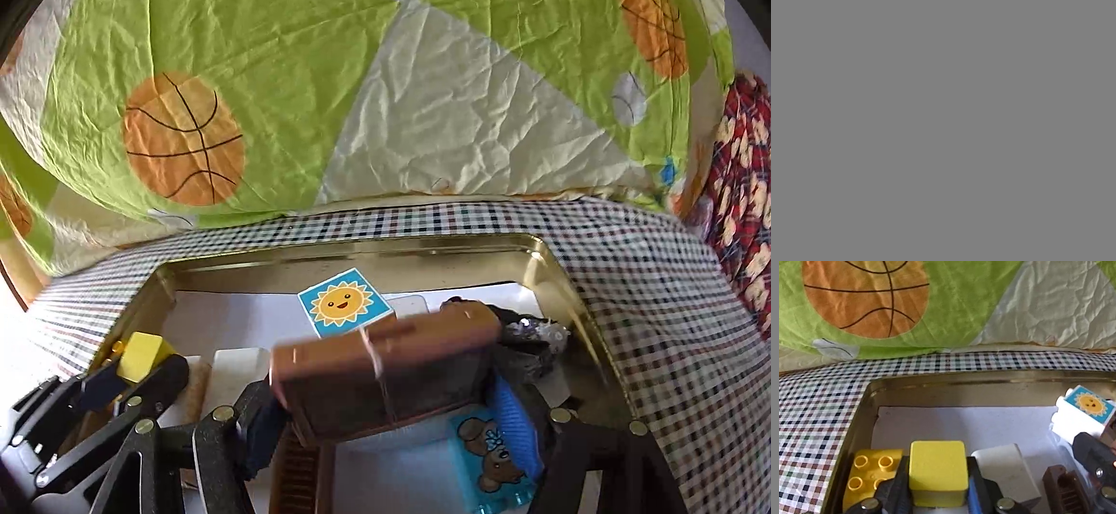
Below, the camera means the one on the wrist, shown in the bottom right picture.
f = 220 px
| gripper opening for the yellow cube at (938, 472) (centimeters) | 2.8 |
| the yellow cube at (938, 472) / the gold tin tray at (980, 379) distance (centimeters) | 11.0 |
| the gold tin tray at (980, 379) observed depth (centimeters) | 18.7 |
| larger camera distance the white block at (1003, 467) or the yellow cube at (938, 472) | white block |
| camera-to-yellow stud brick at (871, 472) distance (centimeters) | 11.6 |
